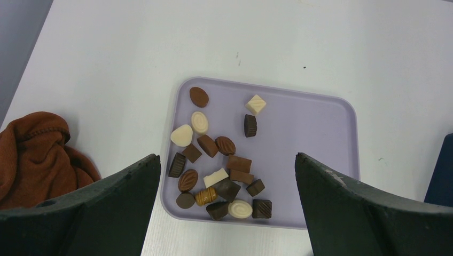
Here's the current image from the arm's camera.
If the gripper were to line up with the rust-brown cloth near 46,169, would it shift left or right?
Left, as far as I can tell.

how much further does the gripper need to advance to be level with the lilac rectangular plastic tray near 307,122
17.7 cm in the pointing direction.

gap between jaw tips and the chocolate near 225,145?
20.0 cm, roughly.

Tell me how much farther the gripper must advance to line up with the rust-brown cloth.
Around 6.0 cm forward.

